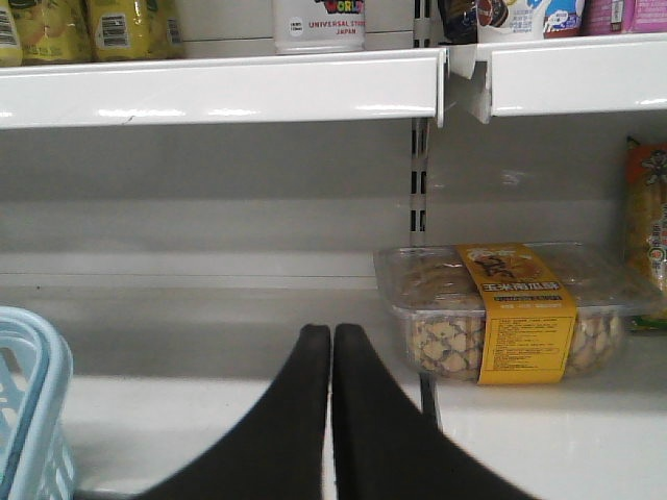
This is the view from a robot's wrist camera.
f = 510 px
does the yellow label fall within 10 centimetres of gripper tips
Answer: nope
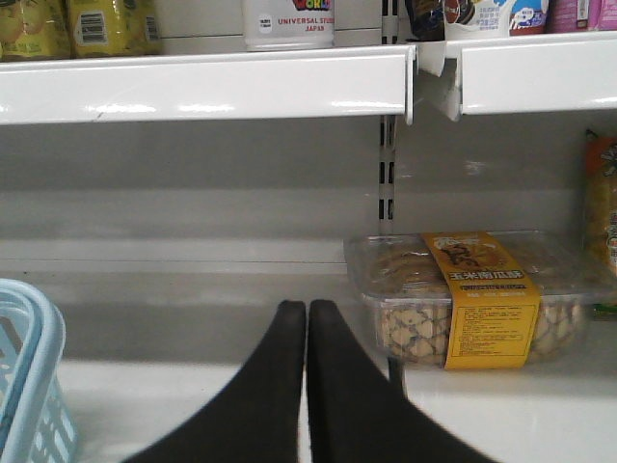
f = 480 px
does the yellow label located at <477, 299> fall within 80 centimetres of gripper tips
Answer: yep
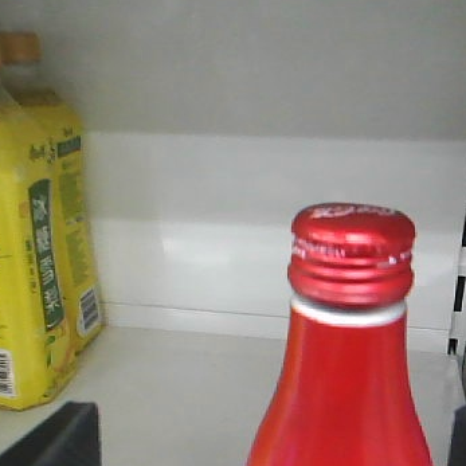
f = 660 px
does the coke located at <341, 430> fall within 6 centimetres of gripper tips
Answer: yep
